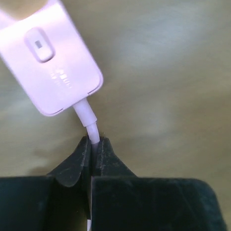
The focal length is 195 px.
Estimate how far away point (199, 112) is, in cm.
15.1
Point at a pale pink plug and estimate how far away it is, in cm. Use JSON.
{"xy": [86, 113], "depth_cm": 12.2}
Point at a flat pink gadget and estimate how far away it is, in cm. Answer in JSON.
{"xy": [44, 52], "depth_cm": 9.9}
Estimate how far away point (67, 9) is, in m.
0.128
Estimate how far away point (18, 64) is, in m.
0.098
